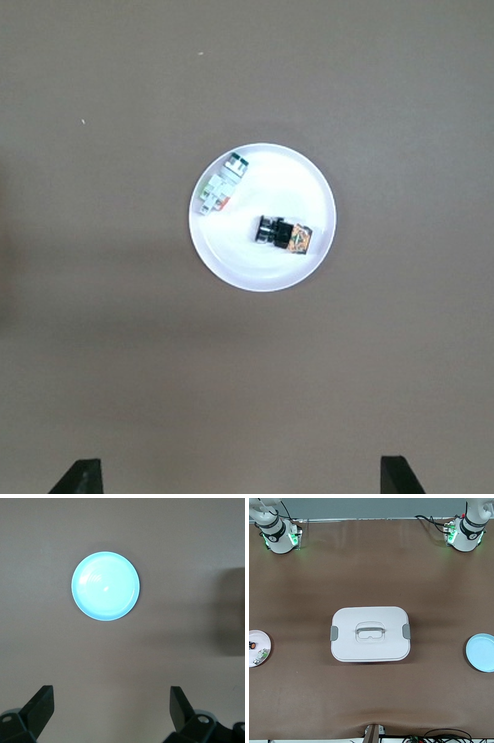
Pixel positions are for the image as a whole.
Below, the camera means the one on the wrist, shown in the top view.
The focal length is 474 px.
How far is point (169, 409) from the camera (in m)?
0.66
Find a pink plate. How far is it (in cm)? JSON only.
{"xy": [247, 261], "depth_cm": 61.9}
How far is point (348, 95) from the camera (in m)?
0.58
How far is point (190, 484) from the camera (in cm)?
68.5
